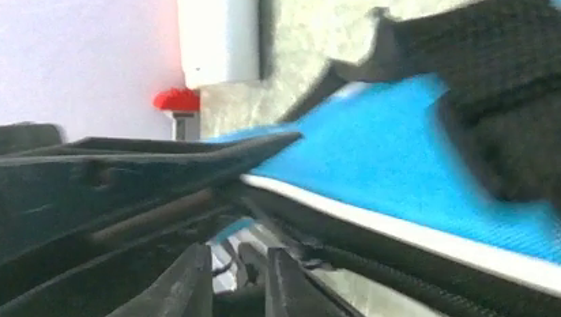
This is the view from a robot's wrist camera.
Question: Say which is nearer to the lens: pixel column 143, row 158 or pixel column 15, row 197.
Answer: pixel column 15, row 197

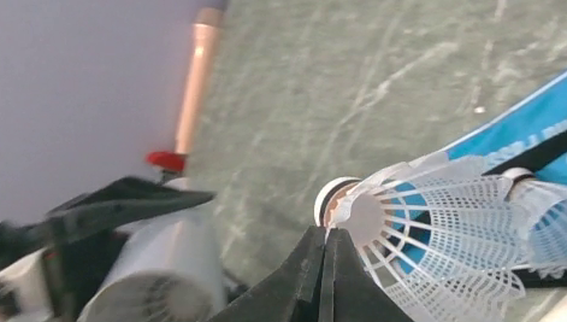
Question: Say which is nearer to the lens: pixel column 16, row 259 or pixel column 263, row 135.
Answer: pixel column 16, row 259

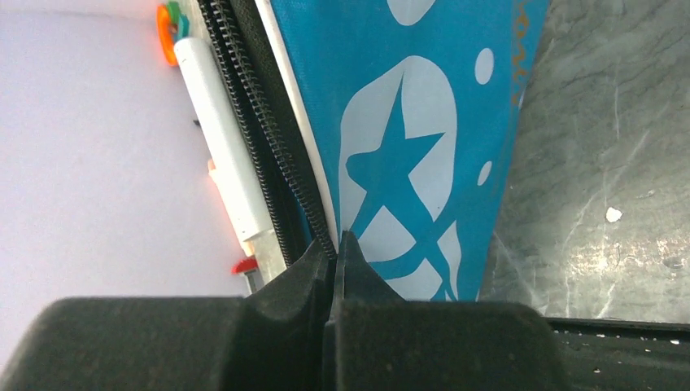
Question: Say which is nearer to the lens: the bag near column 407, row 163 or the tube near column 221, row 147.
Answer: the bag

